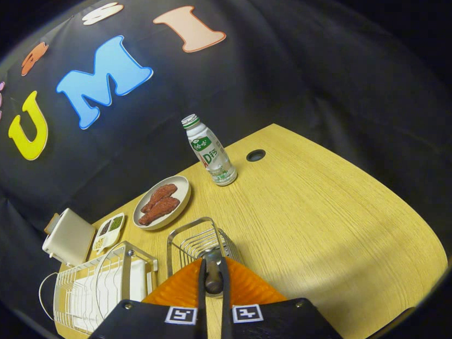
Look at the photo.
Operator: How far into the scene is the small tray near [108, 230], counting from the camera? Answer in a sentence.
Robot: The photo places the small tray near [108, 230] at a depth of 511mm.
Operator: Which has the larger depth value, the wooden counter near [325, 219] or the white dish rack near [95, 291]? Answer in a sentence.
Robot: Of the wooden counter near [325, 219] and the white dish rack near [95, 291], the one farther from the camera is the white dish rack.
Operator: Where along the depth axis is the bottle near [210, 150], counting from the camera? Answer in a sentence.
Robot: Seen from the camera, the bottle near [210, 150] lies at a depth of 356mm.
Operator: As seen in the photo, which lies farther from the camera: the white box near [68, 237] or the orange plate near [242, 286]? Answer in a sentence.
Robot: Comparing how far the white box near [68, 237] and the orange plate near [242, 286] are from the camera, the farther is the white box.
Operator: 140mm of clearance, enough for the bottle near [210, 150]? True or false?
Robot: true
